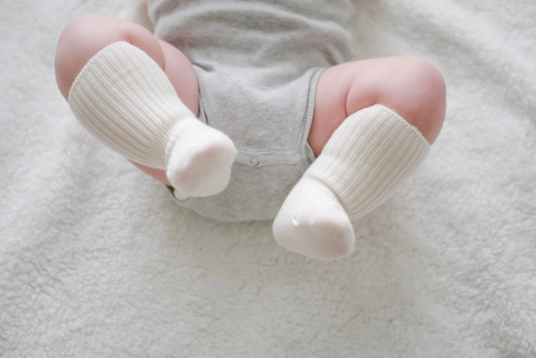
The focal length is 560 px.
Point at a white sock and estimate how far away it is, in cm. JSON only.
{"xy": [149, 120], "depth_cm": 37.8}
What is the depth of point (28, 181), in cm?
51.1
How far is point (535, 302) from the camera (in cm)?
47.5
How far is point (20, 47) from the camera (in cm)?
54.5
